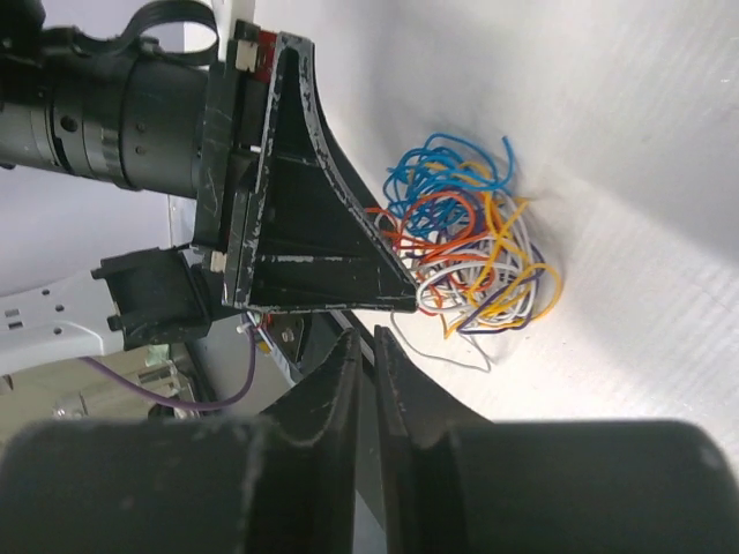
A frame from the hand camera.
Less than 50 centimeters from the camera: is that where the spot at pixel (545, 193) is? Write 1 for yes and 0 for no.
1

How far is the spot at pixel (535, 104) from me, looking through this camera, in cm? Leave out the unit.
20.7

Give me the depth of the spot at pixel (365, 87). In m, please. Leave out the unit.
0.290

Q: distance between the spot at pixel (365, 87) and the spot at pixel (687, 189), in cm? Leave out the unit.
19.5

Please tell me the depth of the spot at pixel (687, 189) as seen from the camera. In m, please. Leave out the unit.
0.170

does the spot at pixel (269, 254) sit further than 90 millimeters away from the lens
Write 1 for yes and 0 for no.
1

